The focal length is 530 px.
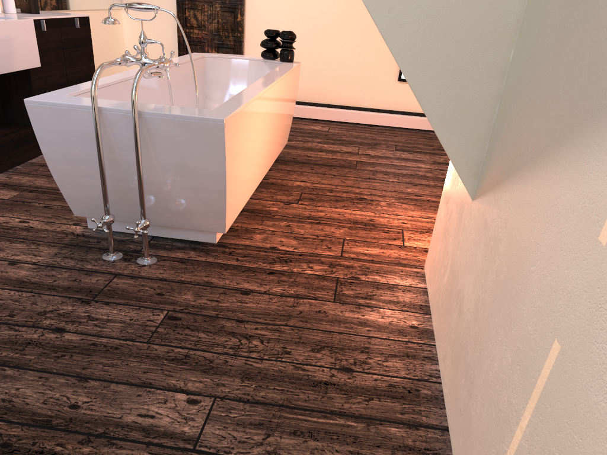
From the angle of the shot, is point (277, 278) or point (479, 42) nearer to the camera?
point (479, 42)

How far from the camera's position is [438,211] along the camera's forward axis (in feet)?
7.42

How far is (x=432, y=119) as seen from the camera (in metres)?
1.54

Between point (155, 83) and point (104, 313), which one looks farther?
point (155, 83)

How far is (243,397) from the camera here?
1595 millimetres

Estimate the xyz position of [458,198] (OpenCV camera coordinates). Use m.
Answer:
(0.55, -0.18, 1.88)

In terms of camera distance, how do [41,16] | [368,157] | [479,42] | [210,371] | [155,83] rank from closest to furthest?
1. [479,42]
2. [210,371]
3. [155,83]
4. [41,16]
5. [368,157]

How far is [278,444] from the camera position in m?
1.45

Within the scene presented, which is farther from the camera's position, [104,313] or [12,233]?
[12,233]

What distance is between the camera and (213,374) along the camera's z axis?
66.0 inches

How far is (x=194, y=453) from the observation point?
1.40 m

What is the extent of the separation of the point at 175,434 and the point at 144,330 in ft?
1.67

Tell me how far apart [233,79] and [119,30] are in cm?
200

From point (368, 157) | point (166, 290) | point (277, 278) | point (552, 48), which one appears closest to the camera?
point (552, 48)

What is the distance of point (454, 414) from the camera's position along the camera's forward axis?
150 cm

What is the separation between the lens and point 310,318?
200cm

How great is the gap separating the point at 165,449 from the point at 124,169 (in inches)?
48.6

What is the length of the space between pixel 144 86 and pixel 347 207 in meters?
1.32

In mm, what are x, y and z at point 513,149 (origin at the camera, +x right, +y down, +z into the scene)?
(516, -243, 1289)

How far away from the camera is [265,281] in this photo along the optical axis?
2226 millimetres

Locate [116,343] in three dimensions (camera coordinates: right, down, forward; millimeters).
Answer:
(-634, 321, 1779)

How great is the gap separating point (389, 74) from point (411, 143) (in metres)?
0.92

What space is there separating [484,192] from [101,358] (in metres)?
1.30
